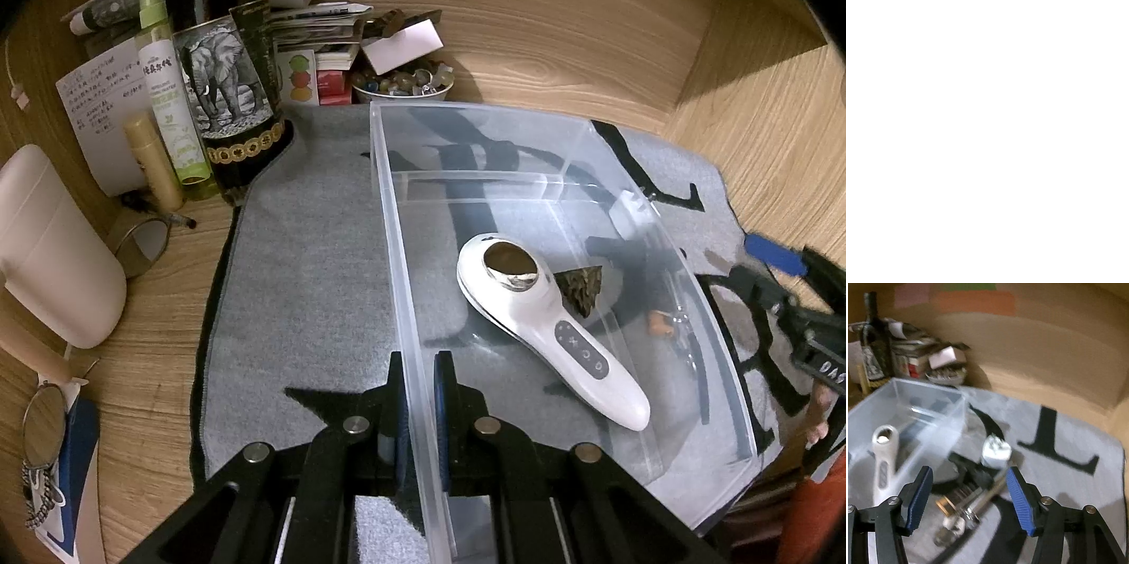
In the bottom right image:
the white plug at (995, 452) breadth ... 4.2 centimeters
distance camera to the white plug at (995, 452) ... 22.1 centimeters
